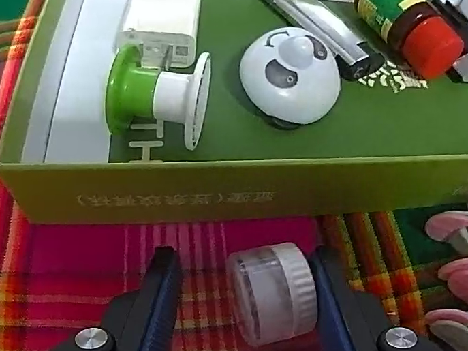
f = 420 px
Q: Would the white panda gadget need a longer hook than the white lid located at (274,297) to pull it in to the camera?
A: Yes.
Q: If someone denied that the white panda gadget is farther from the camera than the white lid, would they be right or wrong?
A: Wrong.
Q: Measuring in pixels up from the bottom edge of the photo, is the white panda gadget at a greater height than the white lid?
A: Yes.
